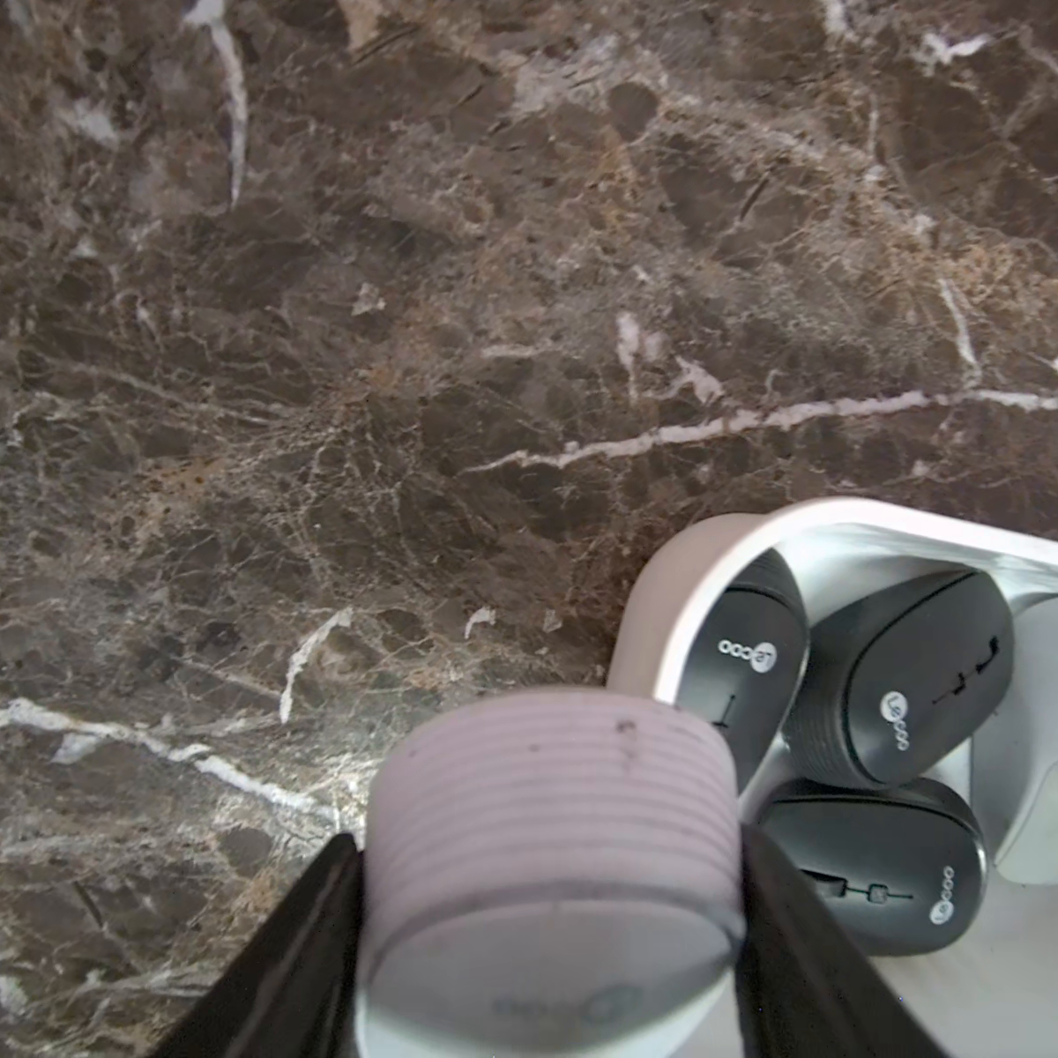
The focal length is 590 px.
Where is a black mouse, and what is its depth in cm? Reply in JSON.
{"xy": [912, 655], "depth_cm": 19.7}
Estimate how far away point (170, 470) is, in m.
0.18
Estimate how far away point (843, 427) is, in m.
0.21
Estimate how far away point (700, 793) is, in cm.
7.9
